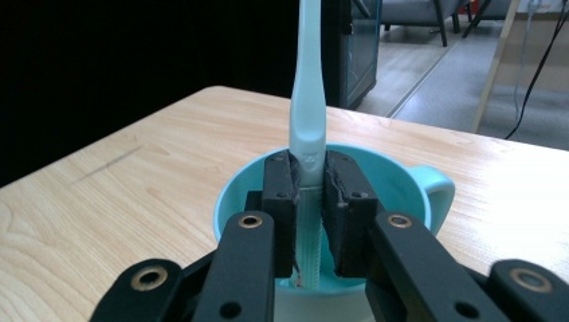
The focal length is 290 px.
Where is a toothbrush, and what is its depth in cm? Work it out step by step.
Pixel: (306, 130)
Opposite edges: (290, 144), (325, 144)
Apparent size = 325 - 290 = 35 px
Physical size ≈ 1.2 cm
Distance = focal length × physical size / apparent size = 290 × 1.2 / 35 = 9.9 cm
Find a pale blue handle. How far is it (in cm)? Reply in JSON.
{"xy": [438, 184], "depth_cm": 13.6}
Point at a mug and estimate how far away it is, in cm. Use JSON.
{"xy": [414, 189], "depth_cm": 10.9}
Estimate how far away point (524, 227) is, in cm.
21.6
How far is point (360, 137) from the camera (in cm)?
34.1
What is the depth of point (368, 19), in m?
1.57
